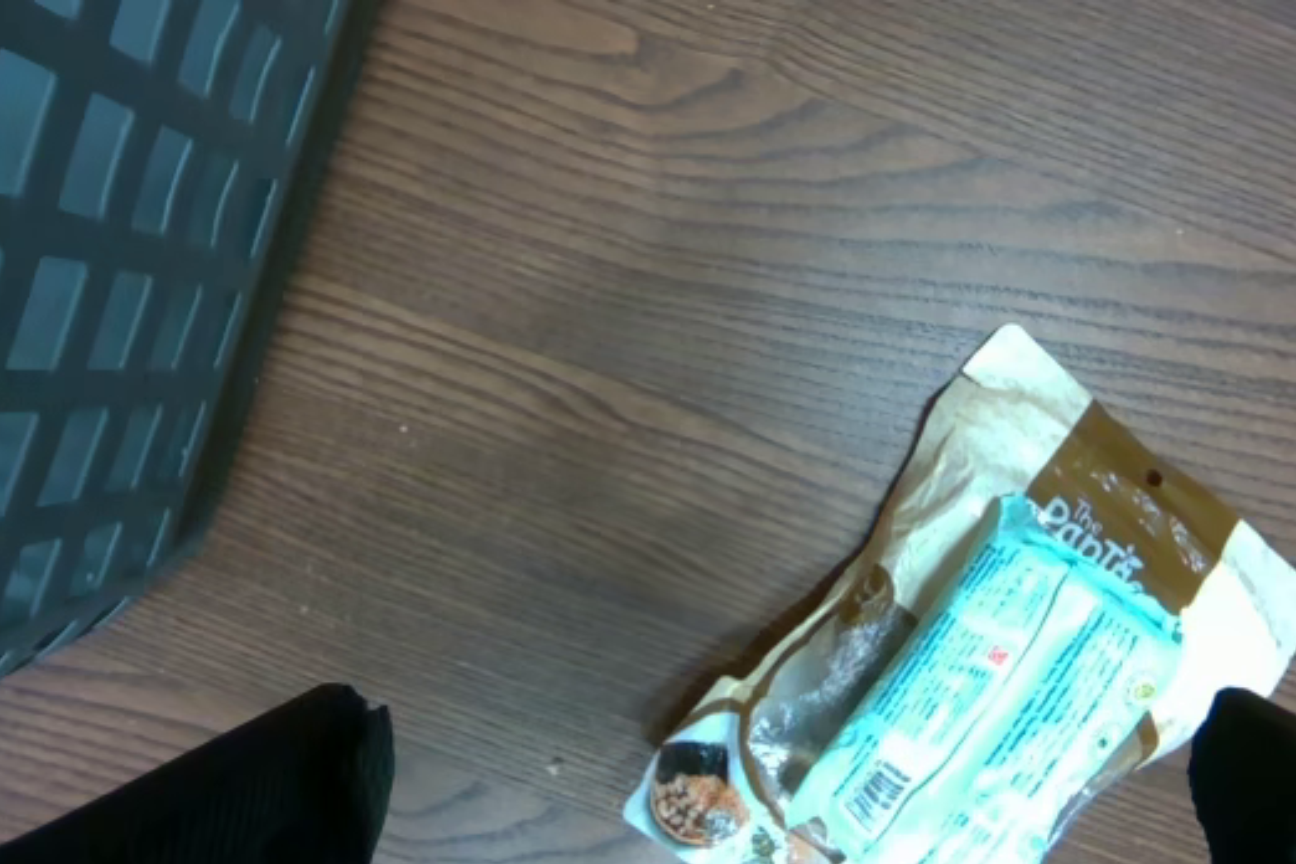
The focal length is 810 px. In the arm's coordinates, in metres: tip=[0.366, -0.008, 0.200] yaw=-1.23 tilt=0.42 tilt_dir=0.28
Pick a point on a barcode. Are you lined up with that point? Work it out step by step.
Barcode: pixel (877, 795)
Going straight down, the gripper lands at: (744, 518)
Error right in the picture ≈ 0.043 m
Error up in the picture ≈ -0.081 m
Picture right, in the arm's axes = (cos(yaw), sin(yaw)) = (cos(-1.23), sin(-1.23)) = (0.334, -0.942)
Picture up, in the arm's axes = (-sin(yaw), cos(yaw)) = (0.942, 0.334)
Move = error right × picture right + error up × picture up = 0.043 × (0.334, -0.942) + (-0.081) × (0.942, 0.334) = (-0.062, -0.068) m
New position = tip + move = (0.366, -0.008) + (-0.062, -0.068) = (0.304, -0.076) m
Distance to move = √((-0.062)² + (-0.068)²) = 0.092 m
Lined up (within 0.02 m)? 0.092 ≥ 0.02, so no
